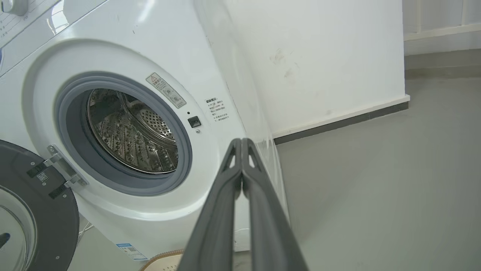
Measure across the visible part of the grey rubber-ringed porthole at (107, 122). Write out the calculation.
Real size ≈ 33.8 cm
Edges: (63, 88), (183, 180)
Apparent size = √((183 − 63)² + (180 − 88)²) = 151 px
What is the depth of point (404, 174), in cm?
63.2
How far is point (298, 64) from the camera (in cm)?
89.7
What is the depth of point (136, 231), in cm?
59.6
